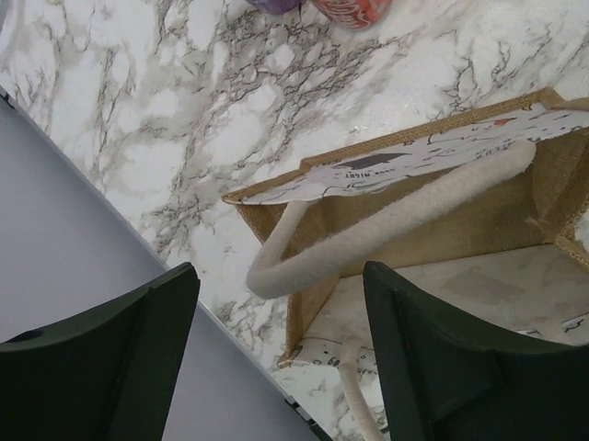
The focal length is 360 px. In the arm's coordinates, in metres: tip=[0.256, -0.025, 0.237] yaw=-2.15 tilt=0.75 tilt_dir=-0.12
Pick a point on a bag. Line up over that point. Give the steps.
Bag: at (490, 179)
Going straight down, the gripper lands at: (280, 270)
Gap right in the picture: about 0.073 m
Gap up in the picture: about 0.040 m
Picture right, in the arm's axes = (cos(yaw), sin(yaw)) = (cos(-2.15), sin(-2.15)) = (-0.547, -0.837)
Picture up, in the arm's axes = (-sin(yaw), cos(yaw)) = (0.837, -0.547)
Move = gap right * picture right + gap up * picture up = 0.073 * (-0.547, -0.837) + 0.040 * (0.837, -0.547) = (-0.006, -0.083) m
Goal = tip + move = (0.256, -0.025) + (-0.006, -0.083) = (0.250, -0.108) m
Distance to move = sqrt((-0.006)^2 + (-0.083)^2) = 0.083 m
Lined up already (within 0.02 m)? 0.083 >= 0.02, so no
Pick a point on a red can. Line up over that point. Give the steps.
Red can: at (352, 14)
Going straight down, the gripper lands at: (280, 270)
Gap right in the picture: about -0.013 m (measured in the arm's xy plane; from this camera angle, the point appears right of the landing spot)
Gap up in the picture: about 0.147 m
Picture right, in the arm's axes = (cos(yaw), sin(yaw)) = (cos(-2.15), sin(-2.15)) = (-0.547, -0.837)
Picture up, in the arm's axes = (-sin(yaw), cos(yaw)) = (0.837, -0.547)
Move = gap right * picture right + gap up * picture up = -0.013 * (-0.547, -0.837) + 0.147 * (0.837, -0.547) = (0.130, -0.070) m
Goal = tip + move = (0.256, -0.025) + (0.130, -0.070) = (0.386, -0.095) m
Distance to move = sqrt(0.130^2 + (-0.070)^2) = 0.148 m
Lined up already (within 0.02 m)? 0.148 >= 0.02, so no
